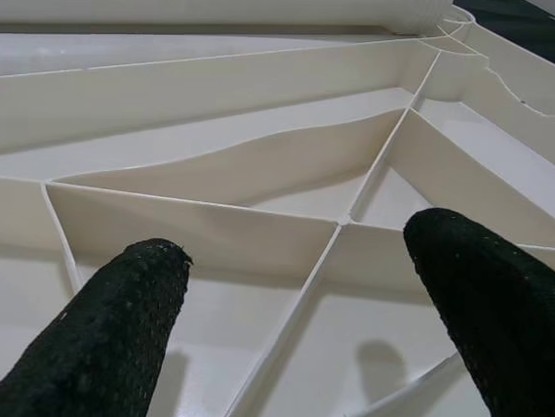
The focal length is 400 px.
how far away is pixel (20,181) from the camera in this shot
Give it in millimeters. Its depth is about 131mm.
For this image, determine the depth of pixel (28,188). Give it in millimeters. 133mm or so.
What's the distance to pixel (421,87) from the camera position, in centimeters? Around 28.6cm.
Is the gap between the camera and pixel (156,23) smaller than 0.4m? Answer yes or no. Yes.
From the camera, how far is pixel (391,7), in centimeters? About 29.7cm.
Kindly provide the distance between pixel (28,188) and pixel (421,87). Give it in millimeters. approx 254mm
